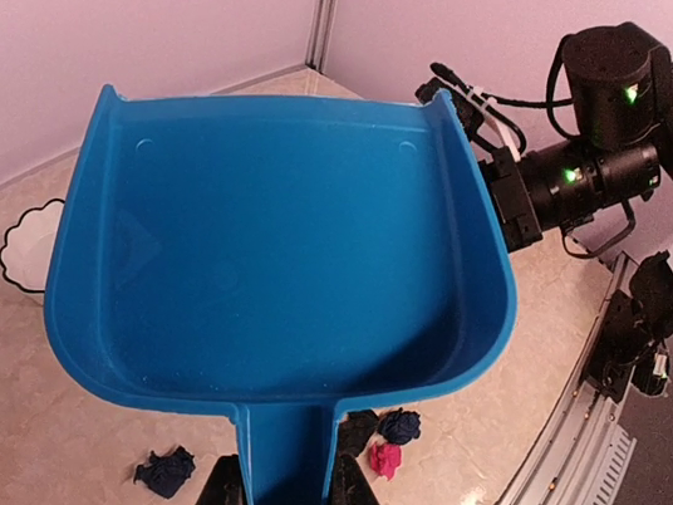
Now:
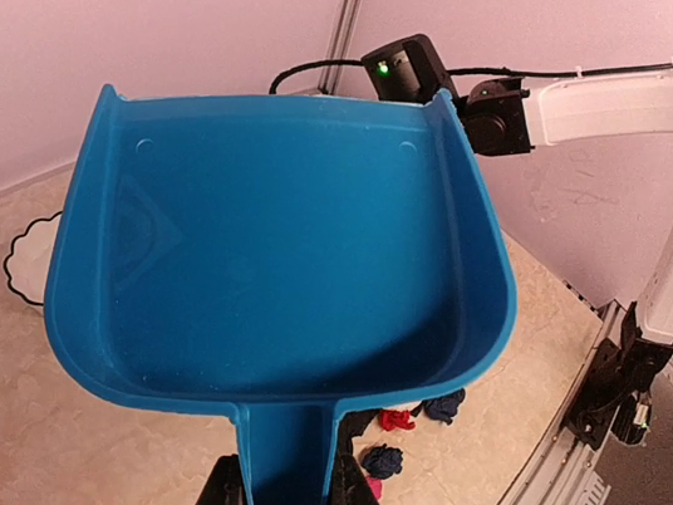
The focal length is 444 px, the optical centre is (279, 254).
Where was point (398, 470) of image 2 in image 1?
[417, 434]
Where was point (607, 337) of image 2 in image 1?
[618, 288]
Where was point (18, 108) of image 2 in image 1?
[4, 103]
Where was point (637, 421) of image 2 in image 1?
[656, 372]
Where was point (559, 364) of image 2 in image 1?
[573, 318]
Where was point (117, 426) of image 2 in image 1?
[122, 409]
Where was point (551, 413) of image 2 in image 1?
[569, 368]
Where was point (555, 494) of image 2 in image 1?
[581, 450]
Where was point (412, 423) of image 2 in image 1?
hidden
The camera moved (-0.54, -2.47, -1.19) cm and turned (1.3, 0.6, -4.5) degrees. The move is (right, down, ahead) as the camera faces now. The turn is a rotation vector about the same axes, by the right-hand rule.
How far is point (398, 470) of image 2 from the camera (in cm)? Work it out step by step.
Match in image 1: (417, 434)
Lens distortion: too large to triangulate
Estimated depth ≈ 39.4 cm
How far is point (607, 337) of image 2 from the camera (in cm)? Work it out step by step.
Match in image 1: (618, 288)
Lens distortion: too large to triangulate
Estimated depth ≈ 57.0 cm
